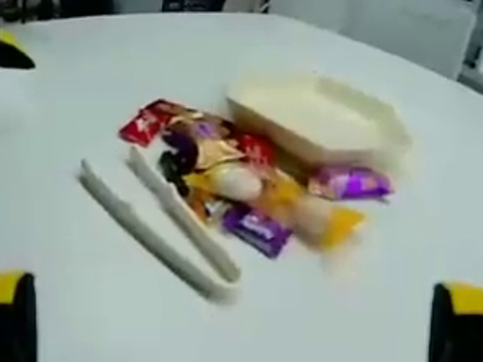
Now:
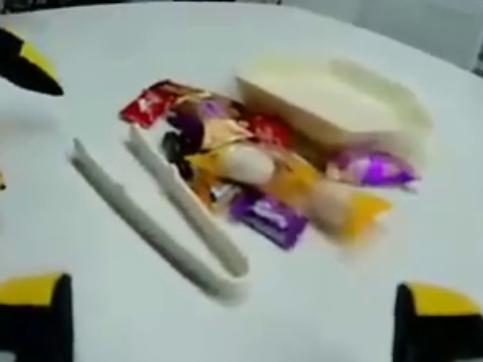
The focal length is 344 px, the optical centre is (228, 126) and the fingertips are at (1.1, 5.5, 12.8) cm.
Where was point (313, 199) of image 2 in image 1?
[296, 212]
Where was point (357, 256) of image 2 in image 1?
[336, 264]
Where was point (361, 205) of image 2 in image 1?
[339, 218]
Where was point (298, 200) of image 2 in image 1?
[283, 214]
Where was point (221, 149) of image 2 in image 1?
[214, 170]
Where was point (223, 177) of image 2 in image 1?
[216, 194]
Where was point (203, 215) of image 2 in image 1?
[199, 228]
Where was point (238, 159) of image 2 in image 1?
[229, 180]
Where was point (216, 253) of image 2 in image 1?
[211, 261]
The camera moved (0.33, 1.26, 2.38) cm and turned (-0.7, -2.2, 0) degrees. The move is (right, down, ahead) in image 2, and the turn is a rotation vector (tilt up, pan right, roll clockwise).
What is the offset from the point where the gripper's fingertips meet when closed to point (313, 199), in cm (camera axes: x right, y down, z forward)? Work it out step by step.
Match in image 1: (296, 212)
Lens distortion: too large to triangulate
Estimated depth ≈ 19.4 cm
Right of the camera ≈ 5.0 cm
Down from the camera ≈ 4.3 cm
From the fingertips = (right, down, depth) − fingertips = (5.0, 4.3, 19.4) − (1.1, 5.5, 12.8) = (3.9, -1.2, 6.6) cm
Between the fingers? no
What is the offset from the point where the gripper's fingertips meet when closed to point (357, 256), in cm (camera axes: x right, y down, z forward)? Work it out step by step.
Match in image 1: (336, 264)
Lens distortion: too large to triangulate
Estimated depth ≈ 17.8 cm
Right of the camera ≈ 7.4 cm
Down from the camera ≈ 7.5 cm
From the fingertips = (right, down, depth) − fingertips = (7.4, 7.5, 17.8) − (1.1, 5.5, 12.8) = (6.3, 2.0, 5.0) cm
Between the fingers? no
